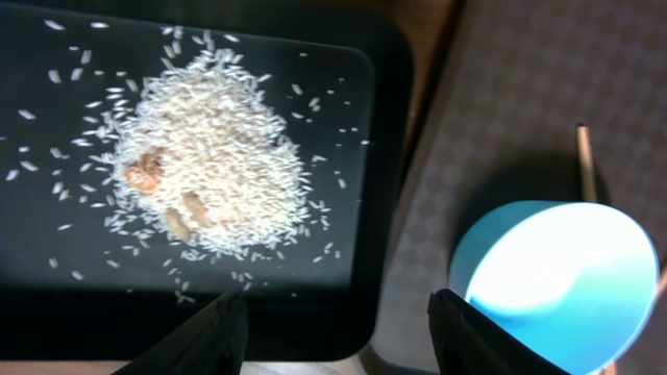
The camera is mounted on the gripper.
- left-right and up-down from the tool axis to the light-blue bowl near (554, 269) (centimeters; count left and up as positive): -15.5, -8.4
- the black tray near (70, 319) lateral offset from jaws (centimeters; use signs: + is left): 15.6
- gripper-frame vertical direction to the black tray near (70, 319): down
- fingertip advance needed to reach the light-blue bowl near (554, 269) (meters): 0.118
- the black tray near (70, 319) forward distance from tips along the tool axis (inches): 2.8
